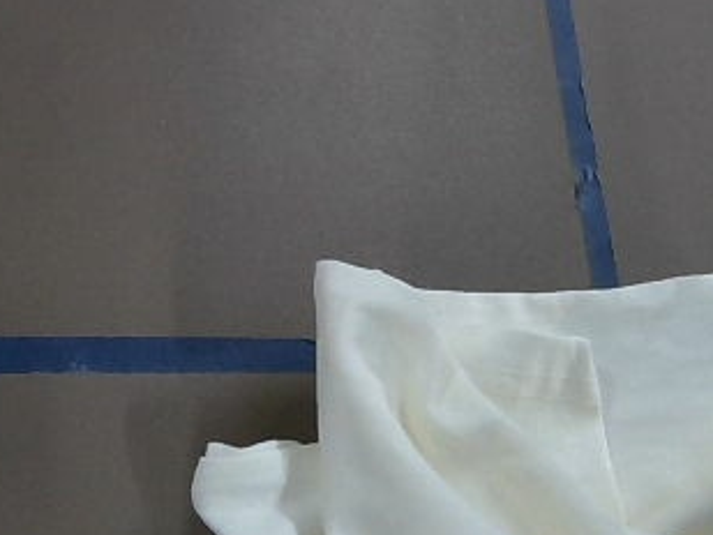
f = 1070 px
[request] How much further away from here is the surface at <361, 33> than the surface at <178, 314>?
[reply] 4.7 cm
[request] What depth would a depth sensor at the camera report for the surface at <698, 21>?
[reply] 39.7 cm
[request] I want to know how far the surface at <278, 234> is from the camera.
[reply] 31.7 cm
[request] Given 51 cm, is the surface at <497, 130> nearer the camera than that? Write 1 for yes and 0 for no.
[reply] 1
